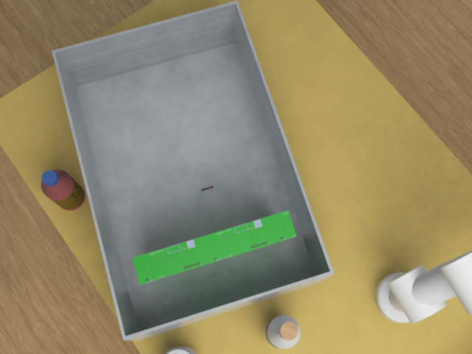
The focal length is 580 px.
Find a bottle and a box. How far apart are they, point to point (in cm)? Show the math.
Bottle: at (282, 332), depth ≈ 97.2 cm
Box: at (213, 247), depth ≈ 103.3 cm
Difference in the image plane ≈ 18.1 cm
Depth difference = 103.3 - 97.2 = 6.1 cm
Total distance = √(difference in the image plane² + depth difference²) = √(18.1² + 6.1²) = 19.1 cm
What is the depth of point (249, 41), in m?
1.190
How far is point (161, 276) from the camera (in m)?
1.022
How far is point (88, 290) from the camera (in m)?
2.072
